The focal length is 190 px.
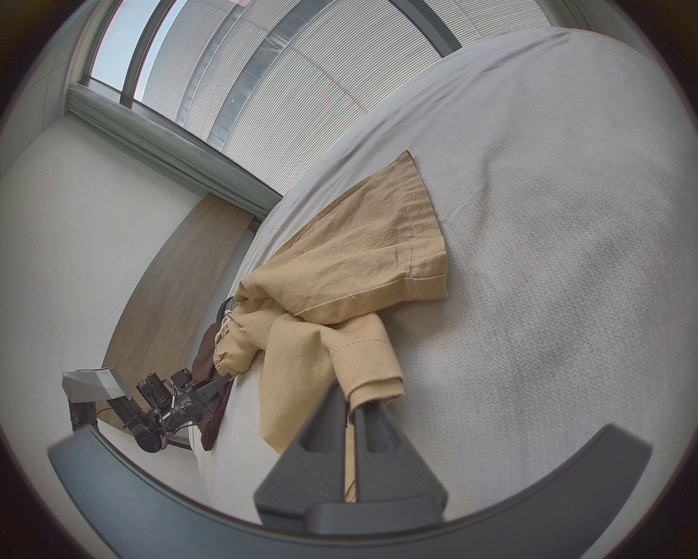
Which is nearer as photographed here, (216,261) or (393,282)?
(393,282)

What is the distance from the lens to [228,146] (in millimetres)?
963

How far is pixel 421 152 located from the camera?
0.205 meters

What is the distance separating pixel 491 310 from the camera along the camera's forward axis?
8.6 cm

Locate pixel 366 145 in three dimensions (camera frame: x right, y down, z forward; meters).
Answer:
(0.043, -0.314, 0.387)

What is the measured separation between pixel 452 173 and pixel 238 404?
46.4 centimetres

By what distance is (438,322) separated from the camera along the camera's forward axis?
4.25 inches

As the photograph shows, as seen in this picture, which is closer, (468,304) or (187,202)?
(468,304)

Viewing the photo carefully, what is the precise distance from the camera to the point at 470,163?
0.448ft

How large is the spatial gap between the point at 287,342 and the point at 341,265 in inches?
2.56

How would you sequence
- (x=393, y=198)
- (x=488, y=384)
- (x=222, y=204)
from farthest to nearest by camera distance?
(x=222, y=204) → (x=393, y=198) → (x=488, y=384)

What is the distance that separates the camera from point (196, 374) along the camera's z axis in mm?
409

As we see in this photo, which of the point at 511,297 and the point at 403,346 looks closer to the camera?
the point at 511,297

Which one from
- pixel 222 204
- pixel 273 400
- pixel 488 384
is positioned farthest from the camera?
pixel 222 204

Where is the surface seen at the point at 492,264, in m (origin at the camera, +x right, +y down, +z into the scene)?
(0.086, -0.009, 0.095)

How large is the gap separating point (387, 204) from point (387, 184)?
0.046m

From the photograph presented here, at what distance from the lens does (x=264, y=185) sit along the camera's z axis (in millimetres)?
1207

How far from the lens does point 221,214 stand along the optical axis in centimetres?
112.6

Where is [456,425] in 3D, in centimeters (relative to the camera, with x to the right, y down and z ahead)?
(5.5, 7.4, 7.3)

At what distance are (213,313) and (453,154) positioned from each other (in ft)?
3.790

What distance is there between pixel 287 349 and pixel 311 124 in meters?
1.233

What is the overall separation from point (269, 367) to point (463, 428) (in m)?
0.134

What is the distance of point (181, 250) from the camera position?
0.861 metres
